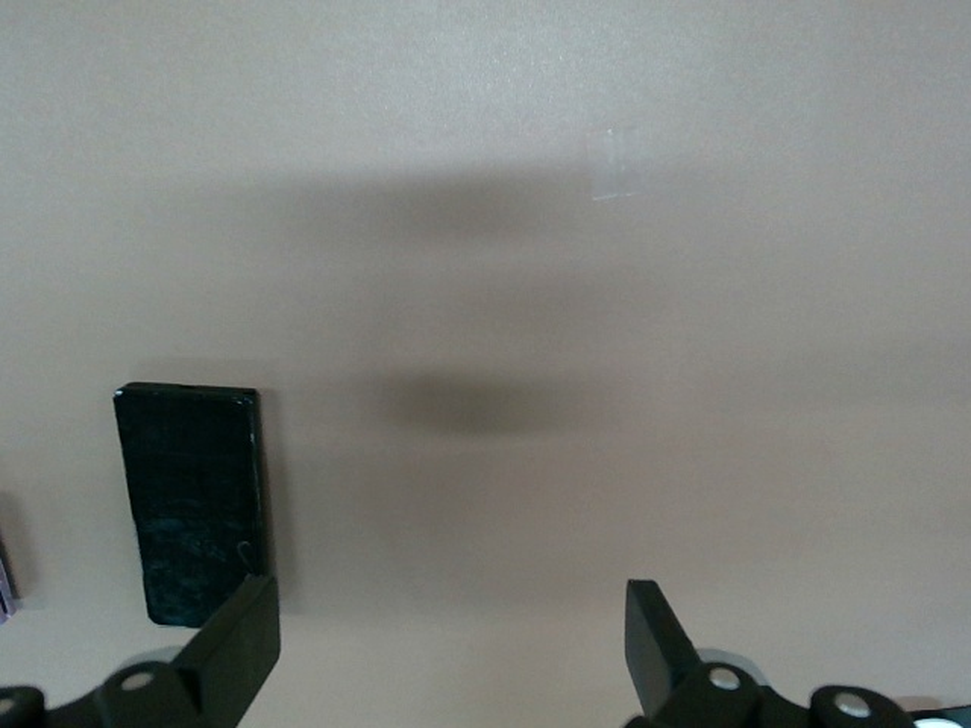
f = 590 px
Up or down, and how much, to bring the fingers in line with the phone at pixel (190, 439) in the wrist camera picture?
Up: 1.3 centimetres
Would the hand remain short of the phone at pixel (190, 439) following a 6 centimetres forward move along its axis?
Yes
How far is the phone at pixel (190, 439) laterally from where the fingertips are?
Left: 14.8 centimetres
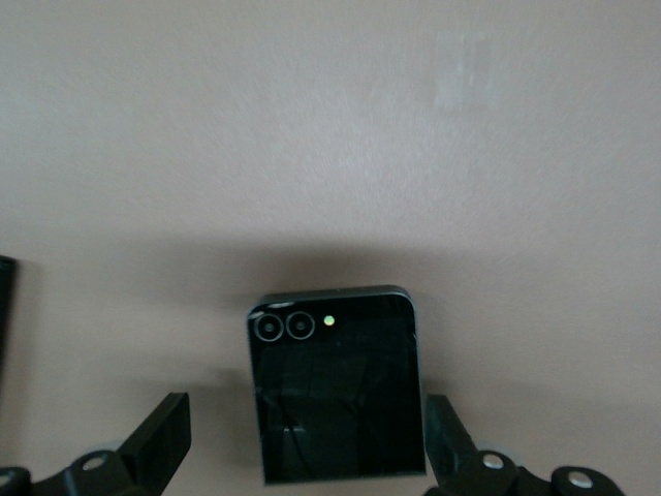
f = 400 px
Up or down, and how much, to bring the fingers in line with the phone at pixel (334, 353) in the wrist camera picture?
Up: 2.2 centimetres
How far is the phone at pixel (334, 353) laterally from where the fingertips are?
Right: 1.0 centimetres
